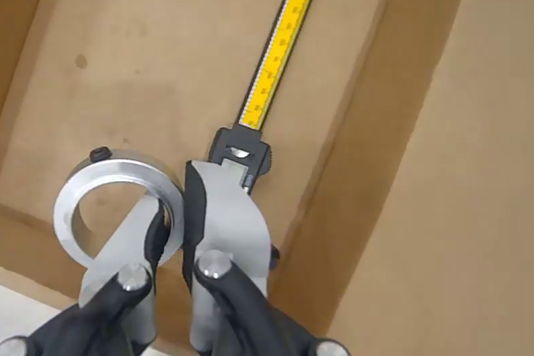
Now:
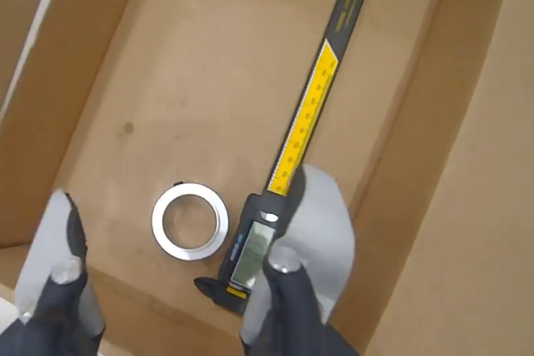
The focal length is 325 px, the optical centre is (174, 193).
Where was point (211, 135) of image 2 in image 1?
[176, 67]
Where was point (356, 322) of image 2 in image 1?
[338, 257]
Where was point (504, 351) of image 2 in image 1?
[486, 278]
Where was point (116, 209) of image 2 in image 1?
[72, 156]
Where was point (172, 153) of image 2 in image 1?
[133, 89]
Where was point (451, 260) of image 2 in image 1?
[438, 184]
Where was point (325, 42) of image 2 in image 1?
out of view
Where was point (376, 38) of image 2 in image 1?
out of view
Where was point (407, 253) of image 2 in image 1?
[394, 178]
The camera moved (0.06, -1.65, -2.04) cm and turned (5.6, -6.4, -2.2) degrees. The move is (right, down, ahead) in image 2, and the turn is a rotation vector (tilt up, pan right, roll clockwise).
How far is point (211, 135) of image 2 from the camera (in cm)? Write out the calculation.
Match in image 1: (176, 67)
Lens distortion: small
Without the rotation = (176, 67) rotated by (-5.6, 6.4, 2.2) degrees = (216, 102)
Parallax in y = 102 - 135 = -33 px
Pixels from centre = 102 - 193 = -91 px
Depth = (focal length · move down - pixels from centre · move ahead) / parallax = (325 · (-1.65) - (-91) · (-2.04)) / (-33) = (-536.25 - 185.64) / (-33) = -721.89 / (-33) = 21.9 cm
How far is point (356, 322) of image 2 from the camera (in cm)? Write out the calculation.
Match in image 1: (338, 257)
Lens distortion: small
Without the rotation = (338, 257) rotated by (-5.6, 6.4, 2.2) degrees = (388, 304)
Parallax in x = 388 - 356 = 32 px
Pixels from centre = 388 - 174 = 214 px
Depth = (focal length · move right - pixels from centre · move ahead) / parallax = (325 · 0.06 - 214 · (-2.04)) / 32 = (19.5 - (-436.56)) / 32 = 456.06 / 32 = 14.3 cm
